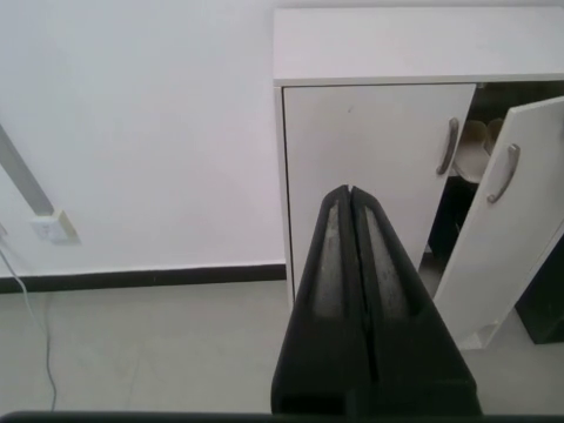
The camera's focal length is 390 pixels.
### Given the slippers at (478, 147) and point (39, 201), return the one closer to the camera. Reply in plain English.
Between the slippers at (478, 147) and point (39, 201), the one closer to the camera is the slippers at (478, 147).

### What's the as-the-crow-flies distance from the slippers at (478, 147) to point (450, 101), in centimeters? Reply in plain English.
The slippers at (478, 147) and point (450, 101) are 27.7 centimeters apart.

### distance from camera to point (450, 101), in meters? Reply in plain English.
In this image, the depth of point (450, 101) is roughly 0.545 meters.

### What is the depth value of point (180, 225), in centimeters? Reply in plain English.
Measured from the camera, point (180, 225) is 117.7 centimeters away.

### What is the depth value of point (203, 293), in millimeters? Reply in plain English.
Relative to the camera, point (203, 293) sits at a depth of 1337 millimeters.

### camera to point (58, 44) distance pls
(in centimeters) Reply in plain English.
Point (58, 44) is at a depth of 81.1 centimeters.

